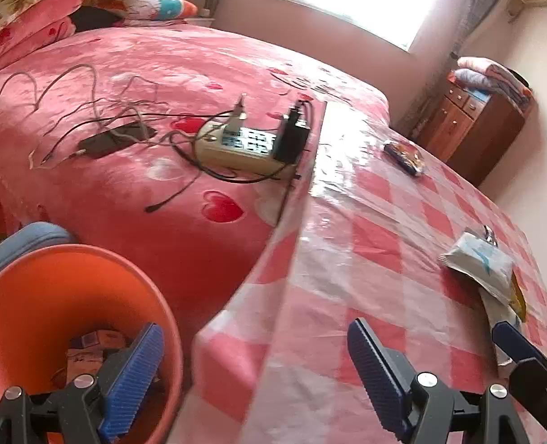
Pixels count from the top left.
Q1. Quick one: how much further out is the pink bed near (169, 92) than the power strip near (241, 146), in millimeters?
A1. 157 mm

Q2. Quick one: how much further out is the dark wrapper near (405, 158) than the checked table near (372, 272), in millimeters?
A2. 195 mm

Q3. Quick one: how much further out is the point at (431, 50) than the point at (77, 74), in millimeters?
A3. 1288 mm

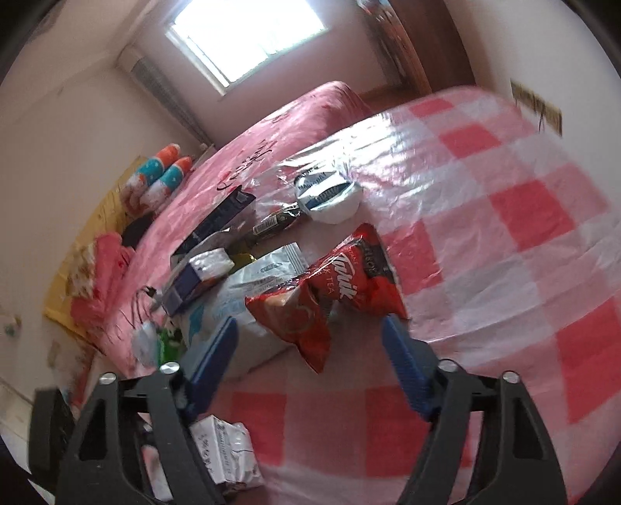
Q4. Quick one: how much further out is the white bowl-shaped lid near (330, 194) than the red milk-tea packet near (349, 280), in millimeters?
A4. 83 mm

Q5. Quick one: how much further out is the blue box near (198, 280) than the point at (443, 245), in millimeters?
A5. 34 mm

